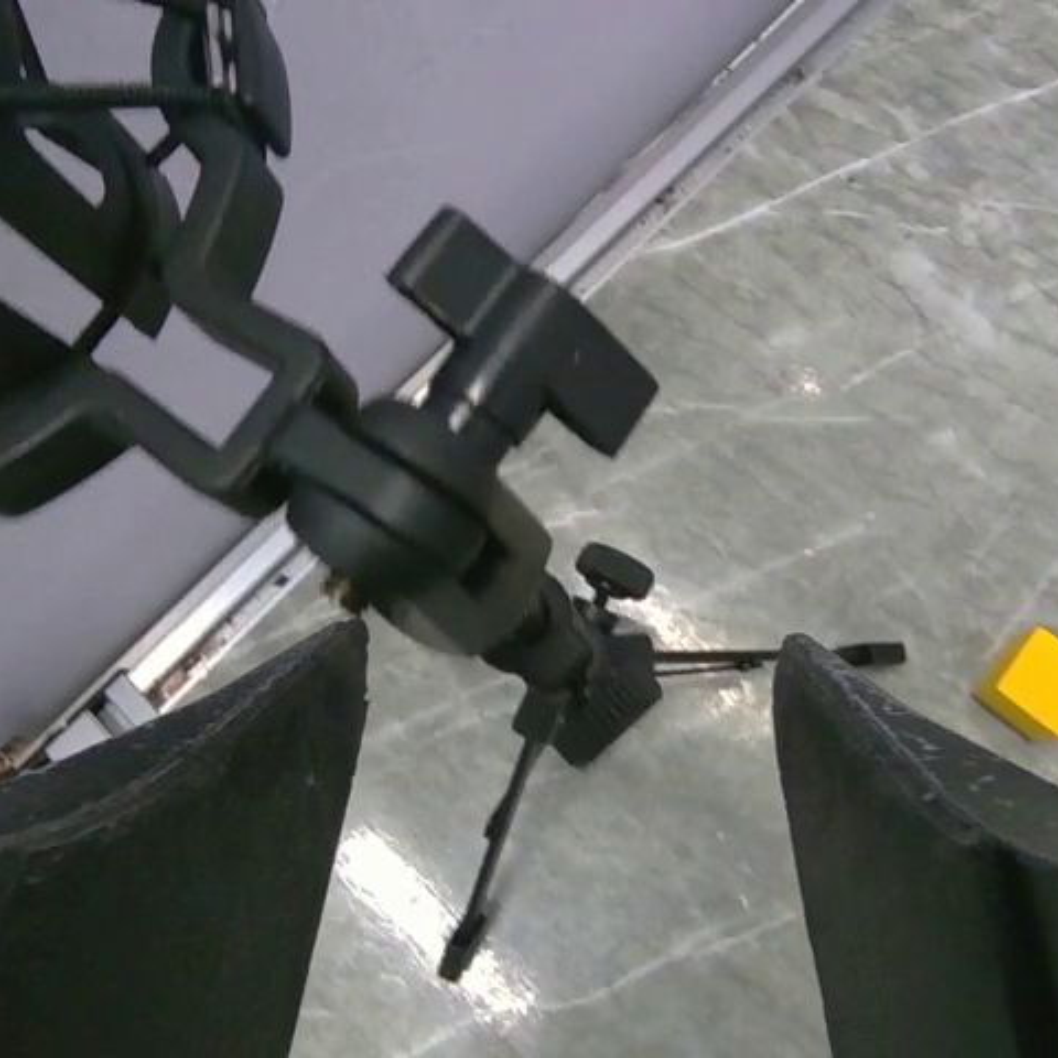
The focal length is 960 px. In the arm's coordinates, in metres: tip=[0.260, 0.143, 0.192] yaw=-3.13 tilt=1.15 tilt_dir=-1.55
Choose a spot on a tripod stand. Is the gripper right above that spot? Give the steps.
Tripod stand: at (633, 662)
Spot straight below the gripper: (604, 724)
Offset right in the image ≈ 0.010 m
Offset up in the image ≈ 0.012 m
Image right, in the arm's axes = (cos(yaw), sin(yaw)) = (cos(-3.13), sin(-3.13)) = (-1.000, -0.012)
Image up, in the arm's axes = (-sin(yaw), cos(yaw)) = (0.012, -1.000)
Move = offset right × image right + offset up × image up = 0.010 × (-1.000, -0.012) + 0.012 × (0.012, -1.000) = (-0.010, -0.012) m
Goal = tip + move = (0.260, 0.143) + (-0.010, -0.012) = (0.250, 0.131) m
Length of the move = √((-0.010)² + (-0.012)²) = 0.016 m
Lined up (within 0.02 m)? 0.016 < 0.02, so yes
